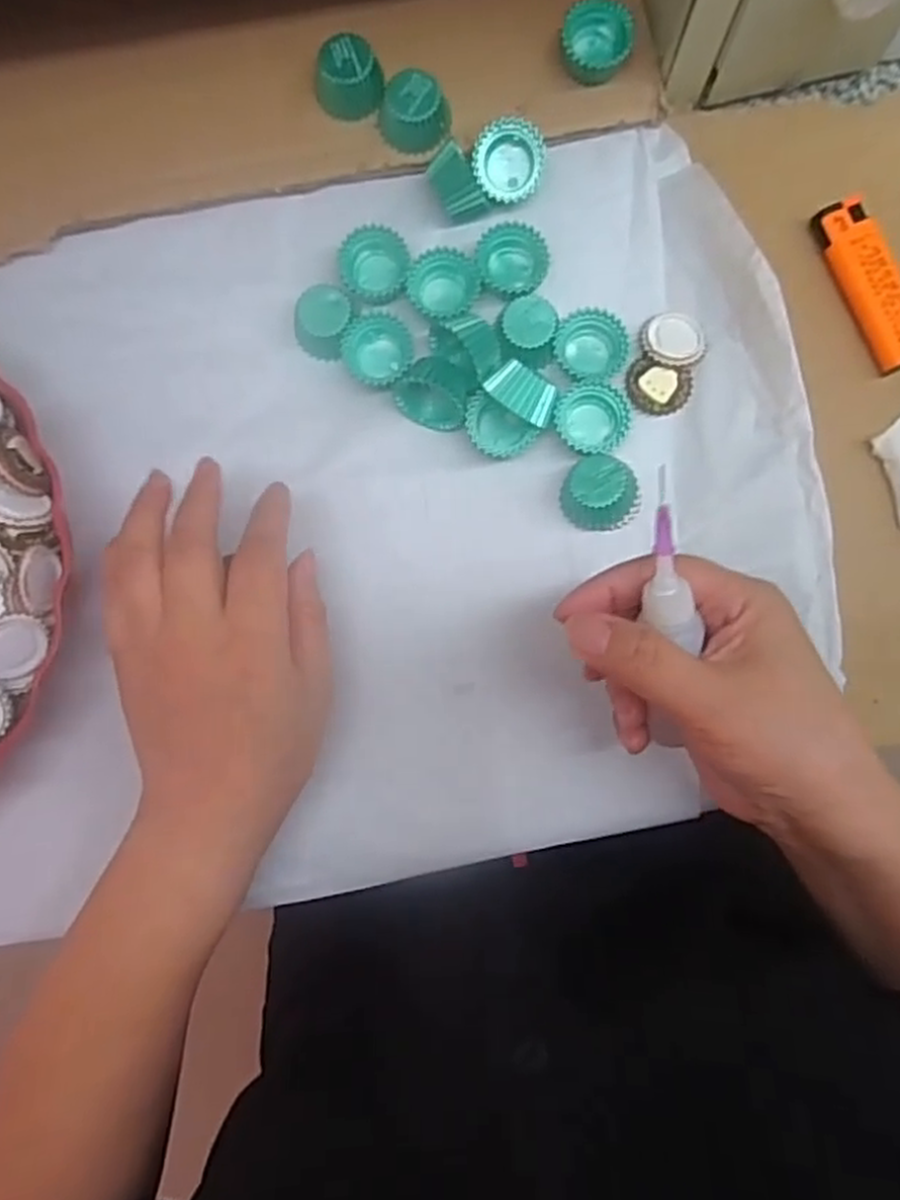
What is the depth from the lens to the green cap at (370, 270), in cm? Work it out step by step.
Opposite edges: (374, 225), (374, 305)
Real size across the line of sight ≈ 3.6 cm
Size in the image = 305 − 225 = 80 px
Focal length ≈ 780 px
Depth = focal length × real size / size in the image = 780 × 3.6 / 80 = 35.1 cm
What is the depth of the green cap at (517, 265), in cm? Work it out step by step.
Opposite edges: (512, 222), (512, 299)
Real size across the line of sight ≈ 3.5 cm
Size in the image = 299 − 222 = 77 px
Depth = focal length × real size / size in the image = 780 × 3.5 / 77 = 35.5 cm
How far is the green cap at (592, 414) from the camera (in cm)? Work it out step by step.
Opposite edges: (552, 419), (632, 419)
Real size across the line of sight ≈ 3.5 cm
Size in the image = 632 − 552 = 80 px
Depth = focal length × real size / size in the image = 780 × 3.5 / 80 = 34.1 cm
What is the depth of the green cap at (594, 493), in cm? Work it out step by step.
Opposite edges: (560, 494), (639, 494)
Real size across the line of sight ≈ 3.5 cm
Size in the image = 639 − 560 = 79 px
Depth = focal length × real size / size in the image = 780 × 3.5 / 79 = 34.6 cm
